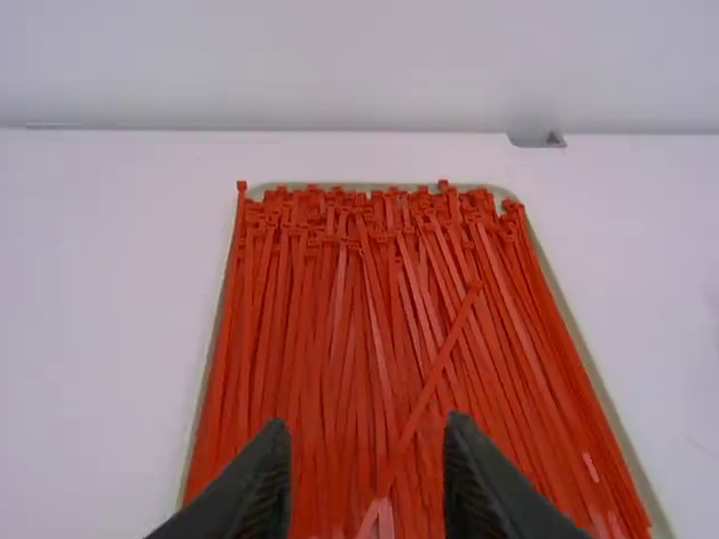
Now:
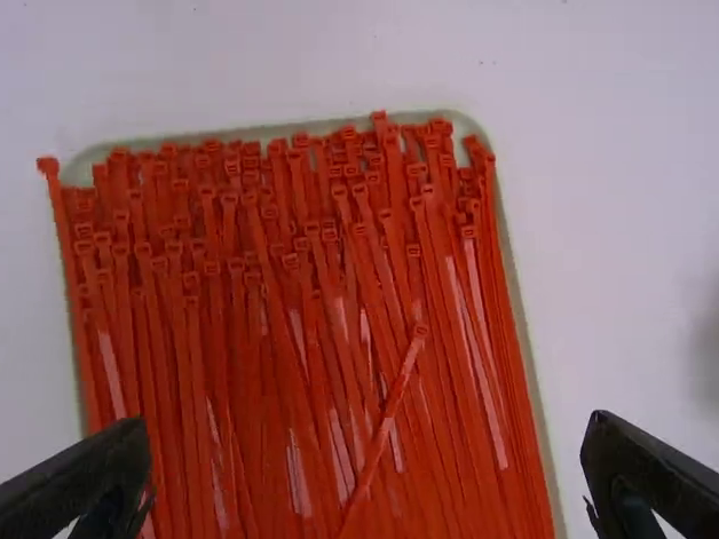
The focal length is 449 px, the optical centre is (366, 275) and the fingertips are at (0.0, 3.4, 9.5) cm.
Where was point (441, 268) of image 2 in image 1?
[490, 255]
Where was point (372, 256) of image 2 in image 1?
[438, 242]
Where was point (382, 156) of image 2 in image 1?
[445, 197]
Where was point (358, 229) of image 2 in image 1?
[429, 226]
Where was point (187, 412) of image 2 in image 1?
[293, 315]
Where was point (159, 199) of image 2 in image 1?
[300, 208]
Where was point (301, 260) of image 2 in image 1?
[388, 241]
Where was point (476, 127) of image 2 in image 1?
[510, 193]
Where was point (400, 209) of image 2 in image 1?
[458, 226]
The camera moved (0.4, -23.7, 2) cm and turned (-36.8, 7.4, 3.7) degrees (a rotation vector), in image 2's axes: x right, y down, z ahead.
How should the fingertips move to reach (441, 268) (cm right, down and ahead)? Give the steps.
In image 1: (490, 255)
Lens distortion: small
Without the rotation = (490, 255) rotated by (36.8, -7.4, -3.7) degrees = (441, -96)
Parallax in y = -96 − 268 = -364 px
Pixels from centre = -96 − 275 = -371 px
Depth = (focal length × move down − pixels from centre × move ahead) / parallax = (449 × (-23.7) − (-371) × 2) / (-364) = (-10641.3 − (-742)) / (-364) = -9899.3 / (-364) = 27.2 cm
Right of the camera = (x − centre x) × depth / focal length = (441 − 366) × 27.2 / 449 = 4.5 cm
Down from the camera = (y − centre y) × depth / focal length = (268 − 275) × 27.2 / 449 = -0.4 cm
Offset = (right, down, depth) − fingertips = (4.5, -0.4, 27.2) − (0.0, 3.4, 9.5) = (4.5, -3.8, 17.7) cm
Between the fingers? no
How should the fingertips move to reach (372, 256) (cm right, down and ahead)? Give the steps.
In image 1: (438, 242)
Lens distortion: small
Without the rotation = (438, 242) rotated by (36.8, -7.4, -3.7) degrees = (376, -117)
Parallax in y = -117 − 256 = -373 px
Pixels from centre = -117 − 275 = -392 px
Depth = (focal length × move down − pixels from centre × move ahead) / parallax = (449 × (-23.7) − (-392) × 2) / (-373) = (-10641.3 − (-784)) / (-373) = -9857.3 / (-373) = 26.4 cm
Right of the camera = (x − centre x) × depth / focal length = (372 − 366) × 26.4 / 449 = 0.4 cm
Down from the camera = (y − centre y) × depth / focal length = (256 − 275) × 26.4 / 449 = -1.1 cm
Offset = (right, down, depth) − fingertips = (0.4, -1.1, 26.4) − (0.0, 3.4, 9.5) = (0.4, -4.5, 16.9) cm
Between the fingers? no
